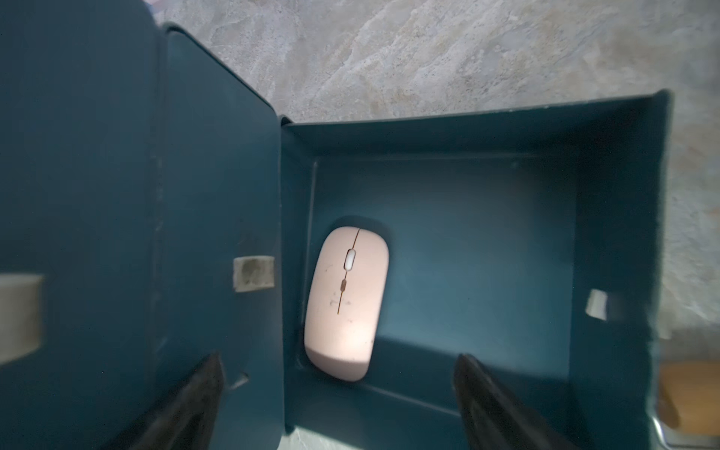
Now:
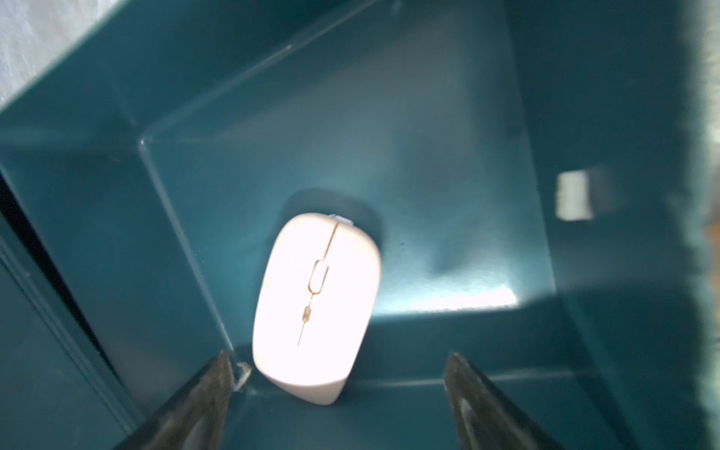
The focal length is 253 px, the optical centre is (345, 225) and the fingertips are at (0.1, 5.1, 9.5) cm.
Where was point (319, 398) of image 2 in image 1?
[344, 374]
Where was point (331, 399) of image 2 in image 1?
[354, 377]
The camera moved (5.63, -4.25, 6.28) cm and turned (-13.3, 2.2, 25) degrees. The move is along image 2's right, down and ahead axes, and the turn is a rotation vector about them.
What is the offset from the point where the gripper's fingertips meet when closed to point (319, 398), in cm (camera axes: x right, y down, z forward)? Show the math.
Match in image 1: (344, 374)
Lens distortion: small
Corrected for the turn = (344, 374) rotated by (13.3, -2.2, -25) degrees = (380, 295)
Disparity in y = 295 - 398 = -103 px
Pixels from centre = 295 - 225 = 70 px
Depth = (focal length × move down - pixels from centre × move ahead) / disparity = (253 × (-4.25) - 70 × 6.28) / (-103) = (-1075.25 - 439.6) / (-103) = -1514.85 / (-103) = 14.7 cm
Right of the camera ≈ -1.5 cm
Down from the camera ≈ 9.4 cm
Offset = (right, down, depth) - fingertips = (-1.5, 9.4, 14.7) - (0.1, 5.1, 9.5) = (-1.6, 4.3, 5.2) cm
Between the fingers? no
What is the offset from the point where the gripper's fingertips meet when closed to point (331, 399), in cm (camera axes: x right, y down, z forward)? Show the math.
Match in image 1: (354, 377)
Lens distortion: small
Corrected for the turn = (354, 377) rotated by (13.3, -2.2, -25) degrees = (389, 293)
Disparity in y = 293 - 399 = -106 px
Pixels from centre = 293 - 225 = 68 px
Depth = (focal length × move down - pixels from centre × move ahead) / disparity = (253 × (-4.25) - 68 × 6.28) / (-106) = (-1075.25 - 427.04) / (-106) = -1502.29 / (-106) = 14.2 cm
Right of the camera ≈ -0.8 cm
Down from the camera ≈ 9.2 cm
Offset = (right, down, depth) - fingertips = (-0.8, 9.2, 14.2) - (0.1, 5.1, 9.5) = (-0.9, 4.1, 4.7) cm
Between the fingers? no
